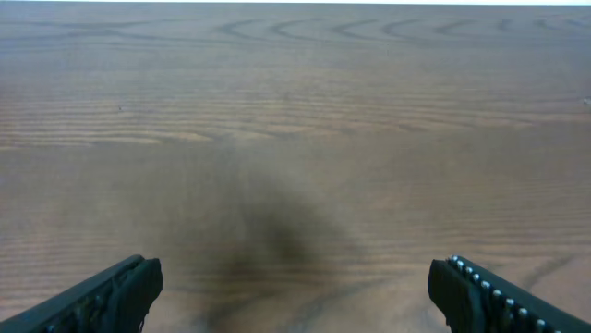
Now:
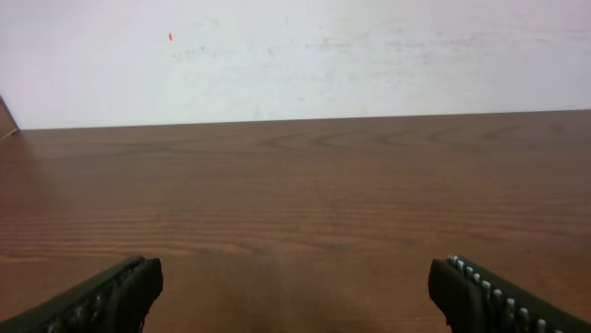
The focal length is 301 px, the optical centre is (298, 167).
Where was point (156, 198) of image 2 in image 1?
[113, 89]
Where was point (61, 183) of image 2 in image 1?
[0, 70]
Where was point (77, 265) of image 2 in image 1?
[50, 153]
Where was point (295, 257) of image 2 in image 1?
[252, 144]
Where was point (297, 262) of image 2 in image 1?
[253, 148]
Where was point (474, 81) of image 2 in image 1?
out of view
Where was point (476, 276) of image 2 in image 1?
on the gripper
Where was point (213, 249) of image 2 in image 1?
[178, 138]
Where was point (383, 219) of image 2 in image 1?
[330, 111]
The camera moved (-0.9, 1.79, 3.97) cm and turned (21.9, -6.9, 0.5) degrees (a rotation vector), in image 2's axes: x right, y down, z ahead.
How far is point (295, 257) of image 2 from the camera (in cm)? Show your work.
Same point in image 1: (252, 144)
Lens distortion: small
Without the rotation = (252, 144) rotated by (-21.9, 6.9, -0.5) degrees = (288, 262)
Parallax in x = 288 - 295 = -7 px, too small to triangulate
Depth by eye: about 31.2 cm
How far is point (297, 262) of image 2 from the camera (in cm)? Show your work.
Same point in image 1: (253, 148)
Lens distortion: small
Without the rotation = (253, 148) rotated by (-21.9, 6.9, -0.5) degrees = (289, 266)
Parallax in x = 289 - 297 = -8 px, too small to triangulate
Depth by eye: about 30.7 cm
